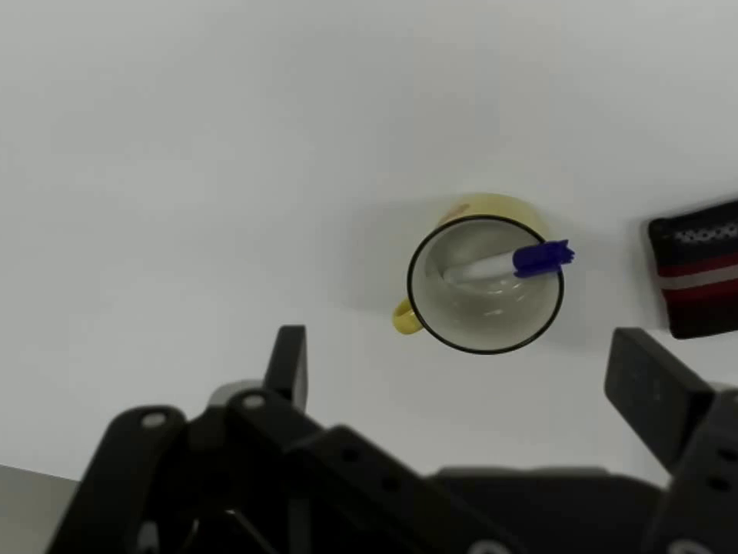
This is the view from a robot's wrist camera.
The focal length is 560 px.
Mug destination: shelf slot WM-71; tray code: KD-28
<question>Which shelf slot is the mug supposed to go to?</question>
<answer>Shelf slot WM-71</answer>
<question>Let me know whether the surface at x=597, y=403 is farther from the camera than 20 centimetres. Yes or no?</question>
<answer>Yes</answer>
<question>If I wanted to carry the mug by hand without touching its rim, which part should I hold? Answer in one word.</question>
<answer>Handle</answer>
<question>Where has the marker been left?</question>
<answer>In the yellow mug</answer>
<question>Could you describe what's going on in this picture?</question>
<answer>A yellow mug with a dark rim and a pale interior sits on a white surface, with a white and blue pen-like marker resting in it. To the right, partly cut off, is a dark fabric item with red and light stripes. Black gripper parts show along the bottom of the view.</answer>
